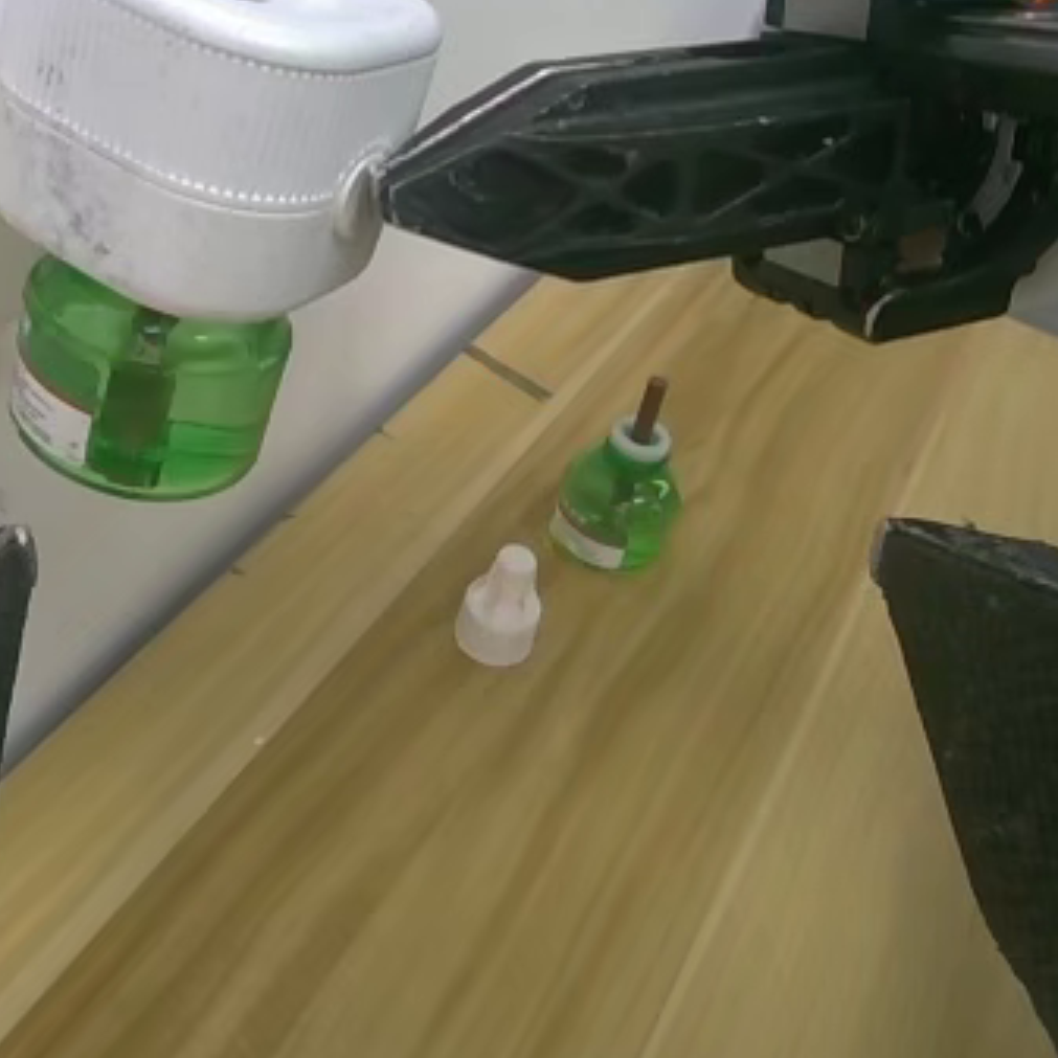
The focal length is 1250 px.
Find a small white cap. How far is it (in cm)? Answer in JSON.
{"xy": [497, 610], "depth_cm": 40.8}
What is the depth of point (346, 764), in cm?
38.5
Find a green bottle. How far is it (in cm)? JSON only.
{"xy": [152, 372], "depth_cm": 18.0}
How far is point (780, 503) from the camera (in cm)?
49.4
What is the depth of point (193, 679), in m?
0.40
